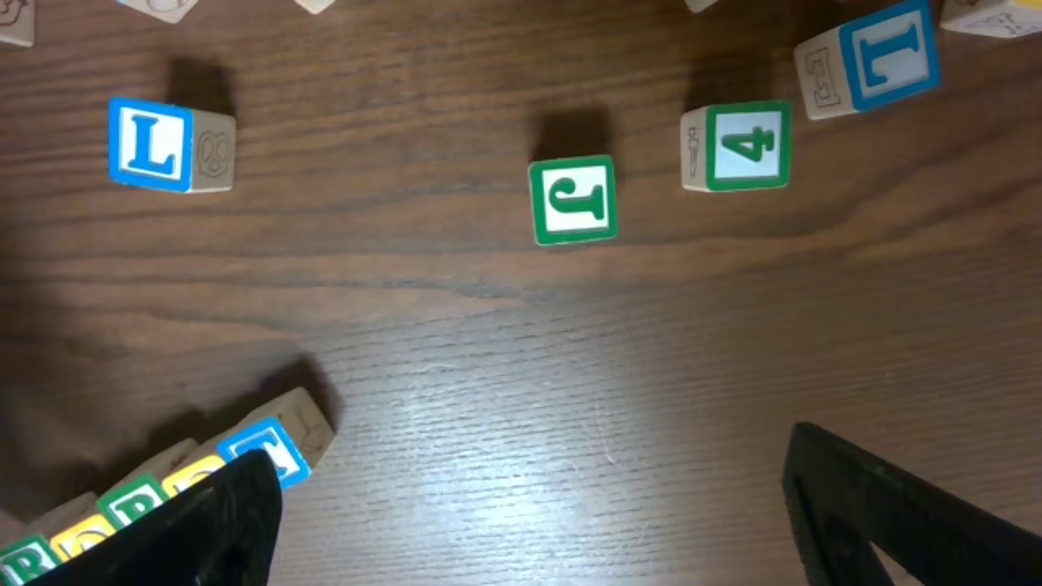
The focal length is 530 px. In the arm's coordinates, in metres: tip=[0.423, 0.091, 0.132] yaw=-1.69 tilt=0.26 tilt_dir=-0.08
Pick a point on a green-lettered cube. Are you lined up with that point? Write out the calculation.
Green-lettered cube: at (570, 181)
Where the gripper would land: (521, 316)
Offset right in the image ≈ 0.018 m
Offset up in the image ≈ 0.058 m
Image right, in the arm's axes = (cos(yaw), sin(yaw)) = (cos(-1.69), sin(-1.69)) = (-0.119, -0.993)
Image up, in the arm's axes = (-sin(yaw), cos(yaw)) = (0.993, -0.119)
Move = offset right × image right + offset up × image up = 0.018 × (-0.119, -0.993) + 0.058 × (0.993, -0.119) = (0.055, -0.025) m
New position = tip + move = (0.423, 0.091) + (0.055, -0.025) = (0.478, 0.066) m
Distance to move = √(0.055² + (-0.025)²) = 0.060 m
Lined up (within 0.02 m)? 0.060 ≥ 0.02, so no
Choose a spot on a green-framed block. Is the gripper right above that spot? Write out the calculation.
Green-framed block: at (132, 498)
Where the gripper would land: (521, 316)
Offset right in the image ≈ -0.162 m
Offset up in the image ≈ -0.072 m
Image right, in the arm's axes = (cos(yaw), sin(yaw)) = (cos(-1.69), sin(-1.69)) = (-0.119, -0.993)
Image up, in the arm's axes = (-sin(yaw), cos(yaw)) = (0.993, -0.119)
Move = offset right × image right + offset up × image up = -0.162 × (-0.119, -0.993) + (-0.072) × (0.993, -0.119) = (-0.052, 0.169) m
New position = tip + move = (0.423, 0.091) + (-0.052, 0.169) = (0.371, 0.260) m
Distance to move = √((-0.052)² + 0.169²) = 0.177 m
Lined up (within 0.02 m)? 0.177 ≥ 0.02, so no
